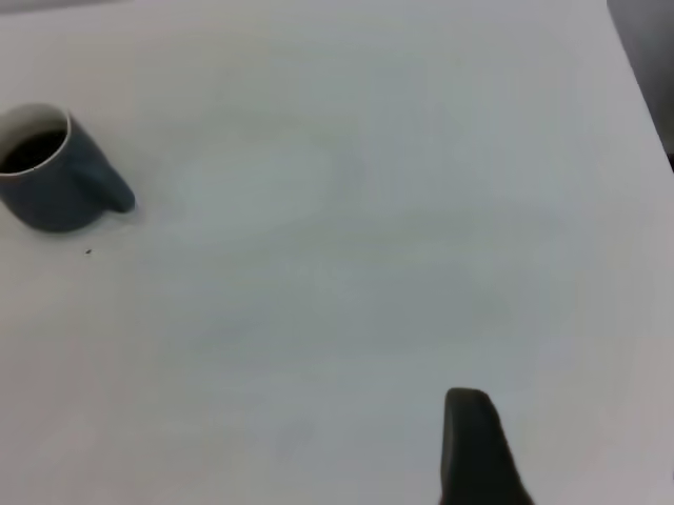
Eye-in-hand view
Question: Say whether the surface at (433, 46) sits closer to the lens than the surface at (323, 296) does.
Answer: Nope

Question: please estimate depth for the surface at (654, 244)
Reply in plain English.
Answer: It's roughly 53.4 centimetres from the lens.

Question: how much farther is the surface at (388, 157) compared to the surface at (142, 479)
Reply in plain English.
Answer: Approximately 13.1 centimetres.

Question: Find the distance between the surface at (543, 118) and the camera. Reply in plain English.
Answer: 60.8 centimetres or so.

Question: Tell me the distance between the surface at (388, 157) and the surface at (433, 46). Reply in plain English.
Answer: approx 15.1 centimetres

